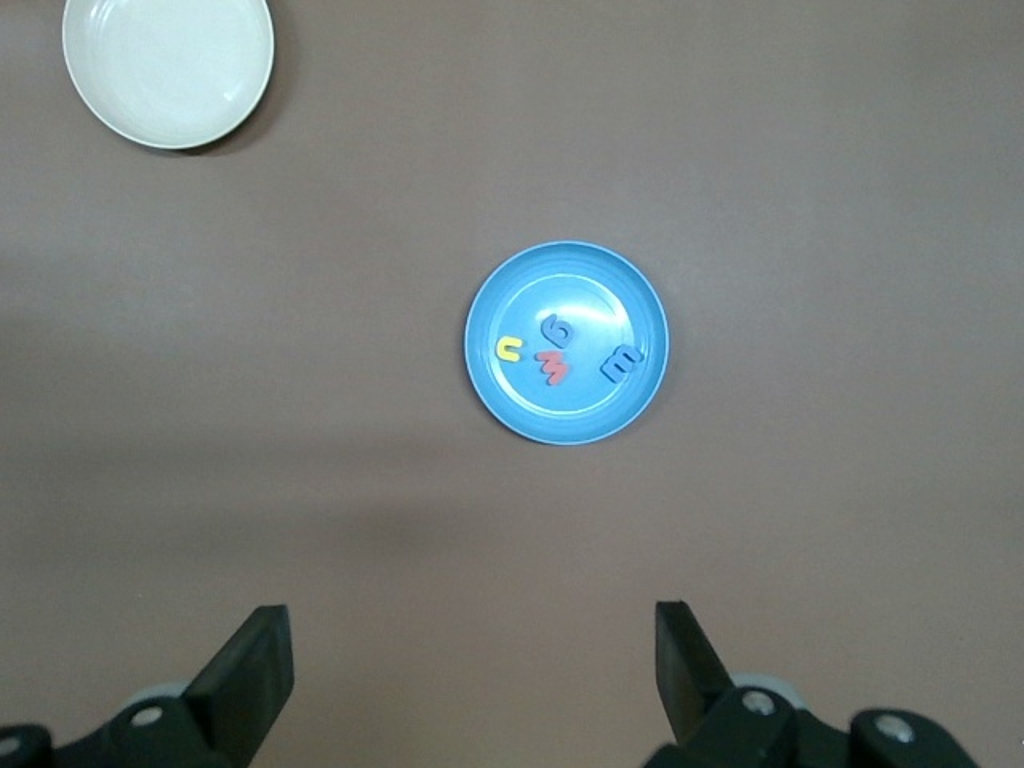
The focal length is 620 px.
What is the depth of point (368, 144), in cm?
61.0
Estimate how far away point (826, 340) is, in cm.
62.4
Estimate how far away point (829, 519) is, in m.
0.637
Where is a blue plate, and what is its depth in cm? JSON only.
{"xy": [559, 280], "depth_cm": 61.6}
